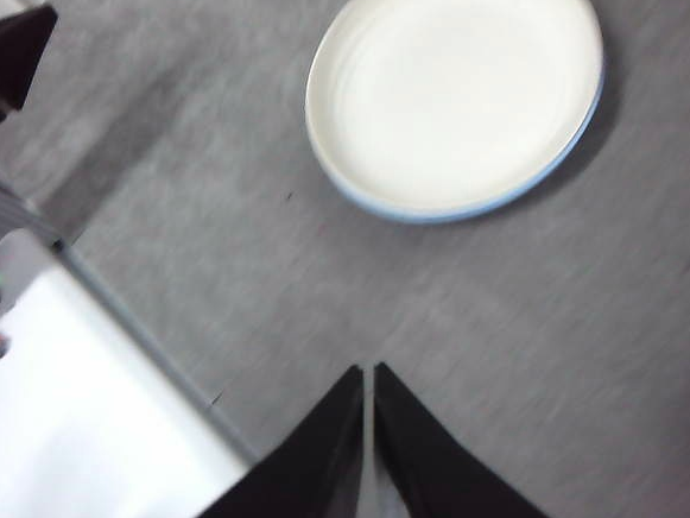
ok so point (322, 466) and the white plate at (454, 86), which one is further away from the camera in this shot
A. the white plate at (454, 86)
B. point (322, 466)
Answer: A. the white plate at (454, 86)
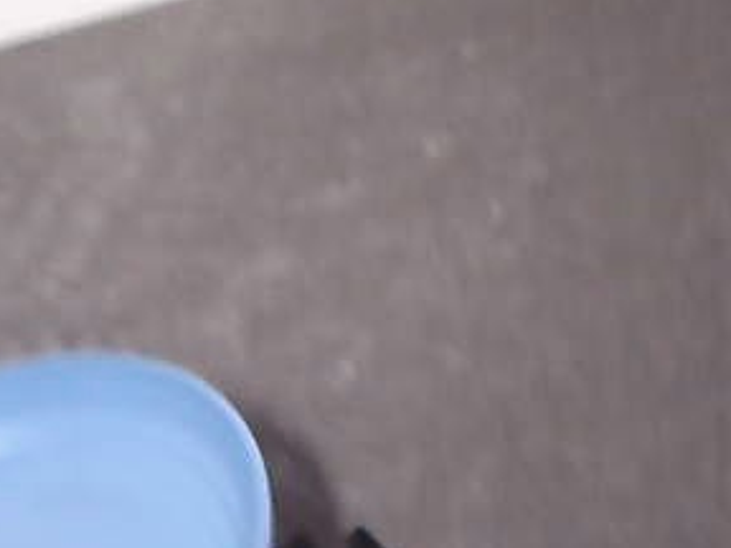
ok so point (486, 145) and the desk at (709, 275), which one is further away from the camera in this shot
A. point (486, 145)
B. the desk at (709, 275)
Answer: A. point (486, 145)
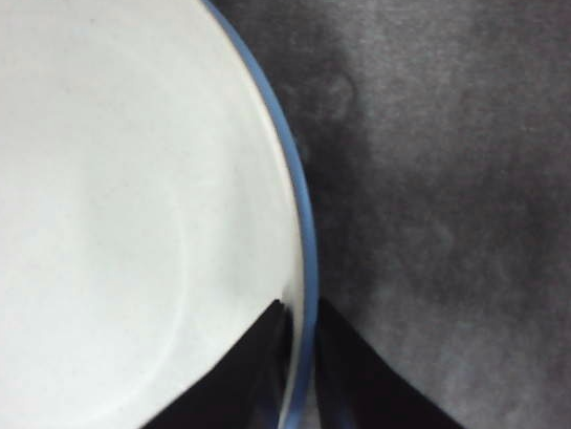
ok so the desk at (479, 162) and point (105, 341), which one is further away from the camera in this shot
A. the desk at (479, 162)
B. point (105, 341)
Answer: B. point (105, 341)
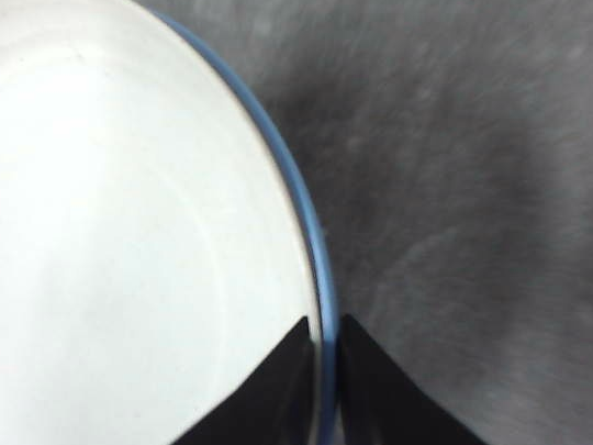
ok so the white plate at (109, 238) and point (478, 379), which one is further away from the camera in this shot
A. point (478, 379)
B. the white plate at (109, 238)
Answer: A. point (478, 379)
